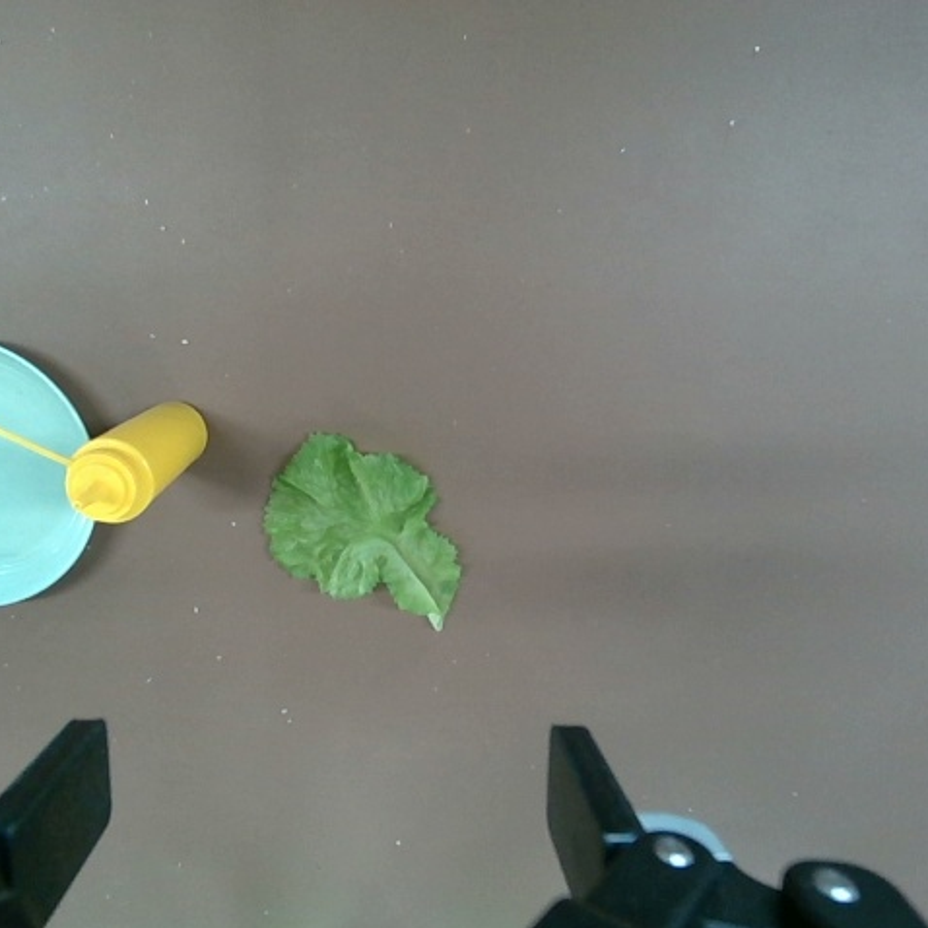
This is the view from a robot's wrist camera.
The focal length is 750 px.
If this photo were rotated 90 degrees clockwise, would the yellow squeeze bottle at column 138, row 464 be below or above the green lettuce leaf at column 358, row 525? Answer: Above.
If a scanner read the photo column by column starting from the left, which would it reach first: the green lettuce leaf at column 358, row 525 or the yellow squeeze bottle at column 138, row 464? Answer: The yellow squeeze bottle.
